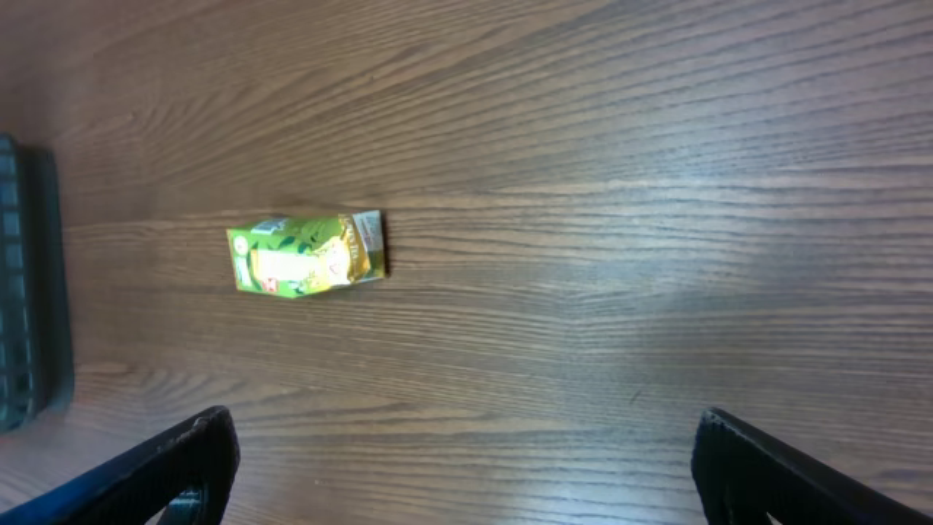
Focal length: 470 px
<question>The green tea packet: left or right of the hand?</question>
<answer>Left.</answer>
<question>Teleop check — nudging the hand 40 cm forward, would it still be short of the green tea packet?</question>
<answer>No.</answer>
